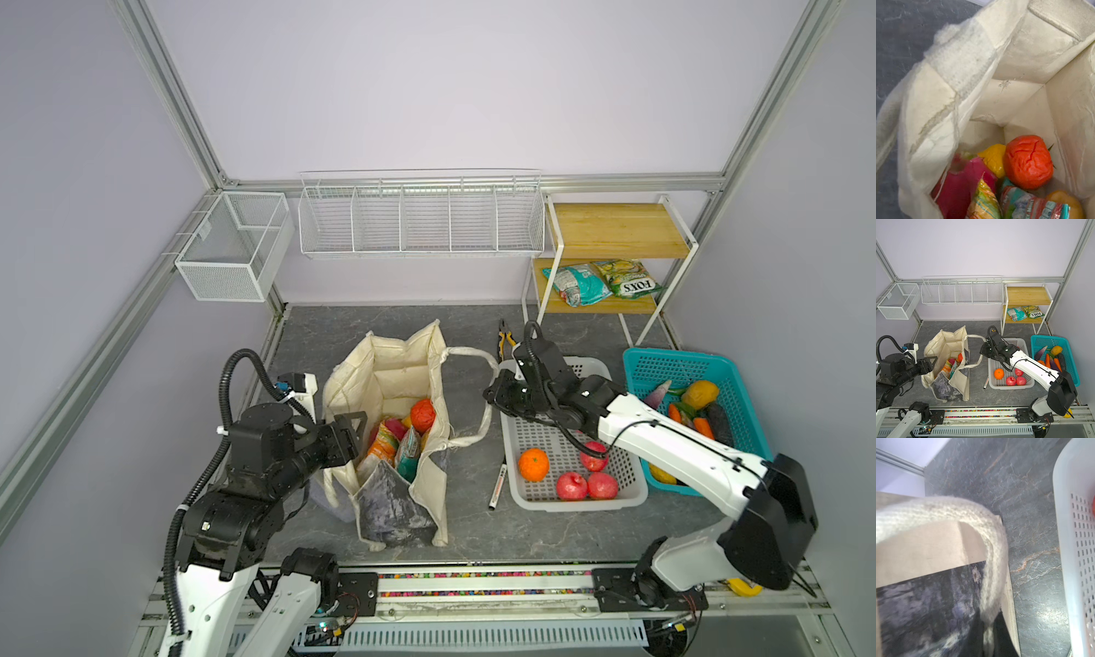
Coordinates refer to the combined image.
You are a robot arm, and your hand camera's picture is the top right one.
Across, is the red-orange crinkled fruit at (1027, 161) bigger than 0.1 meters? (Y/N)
N
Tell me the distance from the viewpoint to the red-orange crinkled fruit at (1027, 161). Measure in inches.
9.6
